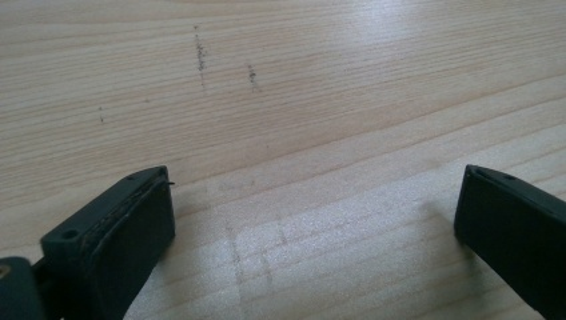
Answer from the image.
What's the distance to the spot at pixel [52, 203] from the camera position? Give it in cm.
10.3 centimetres
Please report the distance between the lens and the spot at pixel [514, 96]. Give it in cm.
12.0 centimetres
distance camera the spot at pixel [128, 163]
Give it in cm.
11.0 centimetres
